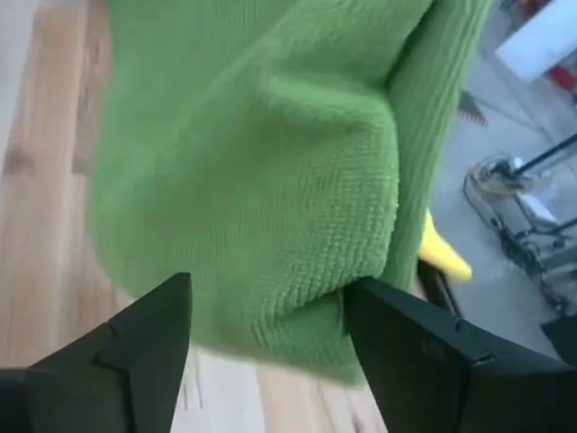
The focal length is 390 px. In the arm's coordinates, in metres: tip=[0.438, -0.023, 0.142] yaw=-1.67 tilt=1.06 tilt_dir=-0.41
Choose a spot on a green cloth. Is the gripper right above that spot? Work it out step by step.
Green cloth: pixel (281, 101)
Going straight down, the gripper lands at: (269, 284)
Error right in the picture ~ -0.018 m (measured parallel to the ground, though from here the point appears right of the landing spot)
Error up in the picture ~ 0.030 m
Picture right, in the arm's axes = (cos(yaw), sin(yaw)) = (cos(-1.67), sin(-1.67)) = (-0.099, -0.995)
Picture up, in the arm's axes = (-sin(yaw), cos(yaw)) = (0.995, -0.099)
Move = error right * picture right + error up * picture up = -0.018 * (-0.099, -0.995) + 0.030 * (0.995, -0.099) = (0.032, 0.015) m
New position = tip + move = (0.438, -0.023) + (0.032, 0.015) = (0.470, -0.008) m
Length of the move = sqrt(0.032**2 + 0.015**2) = 0.035 m
Lined up (within 0.02 m)? 0.035 >= 0.02, so no
